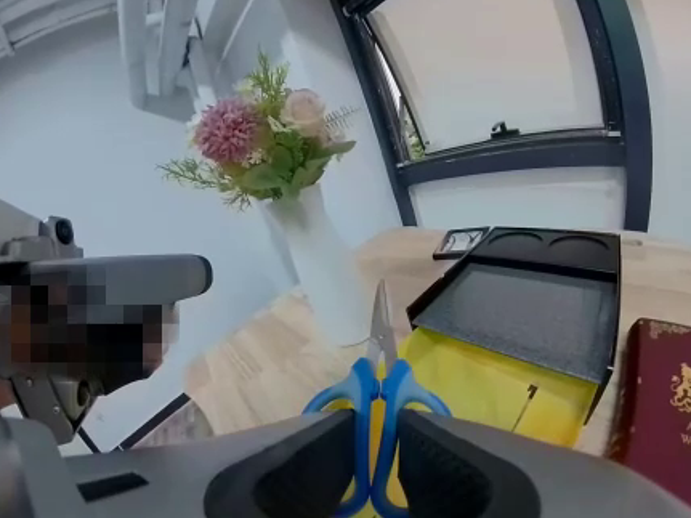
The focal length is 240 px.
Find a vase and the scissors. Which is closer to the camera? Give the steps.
Vase: pixel (326, 263), depth ≈ 31.8 cm
Scissors: pixel (400, 388), depth ≈ 12.1 cm
Comparison: 12.1 < 31.8
Closer: scissors
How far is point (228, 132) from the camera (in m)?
0.17
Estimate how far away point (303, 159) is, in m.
0.23
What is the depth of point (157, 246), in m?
1.21
